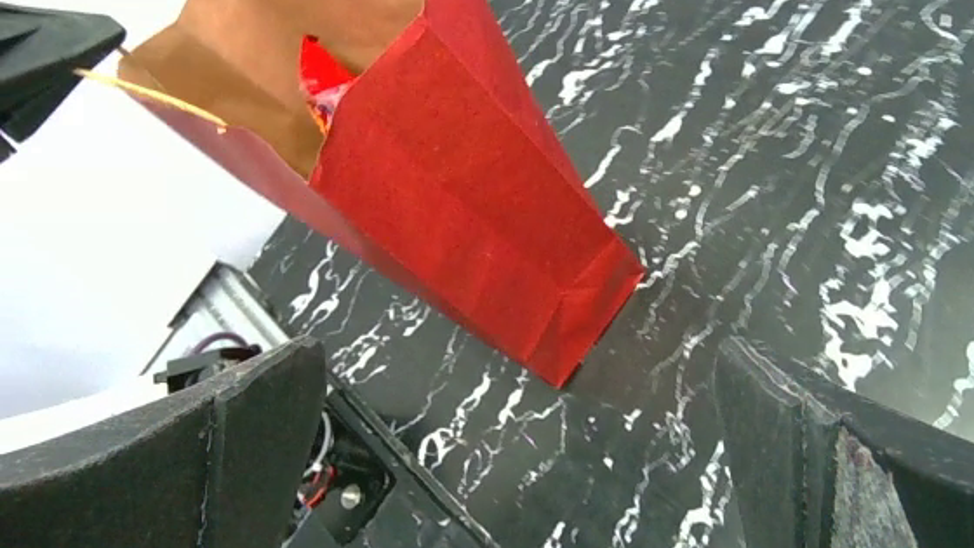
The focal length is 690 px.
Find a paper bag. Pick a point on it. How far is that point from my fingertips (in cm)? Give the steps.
Where the fingertips would meet: at (520, 348), depth ~ 14.9 cm
Paper bag: at (442, 178), depth ~ 38.2 cm
Forward = object depth - fingertip depth = 38.2 - 14.9 = 23.3 cm
Right of the fingertips ~ -5.6 cm
Down from the fingertips ~ -6.8 cm
Straight-line distance = sqrt(forward**2 + right**2 + down**2) = sqrt(23.3**2 + (-5.6)**2 + (-6.8)**2) = 24.9 cm
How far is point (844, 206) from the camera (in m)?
0.474
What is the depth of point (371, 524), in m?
0.555
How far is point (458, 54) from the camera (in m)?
0.357
